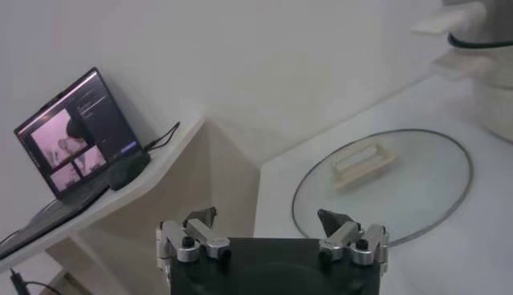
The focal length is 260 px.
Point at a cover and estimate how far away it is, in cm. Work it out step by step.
Location: (417, 184)
Edge pixels: (291, 219), (471, 161)
Apparent size = sqrt((471 - 291)^2 + (219 - 161)^2) = 189 px
Physical size: about 27.6 cm
Distance = focal length * physical size / apparent size = 260 * 27.6 / 189 = 38.0 cm
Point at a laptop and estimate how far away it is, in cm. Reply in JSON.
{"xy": [76, 132], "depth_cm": 72.9}
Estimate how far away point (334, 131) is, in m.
0.660
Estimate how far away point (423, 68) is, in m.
0.613
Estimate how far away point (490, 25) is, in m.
0.277
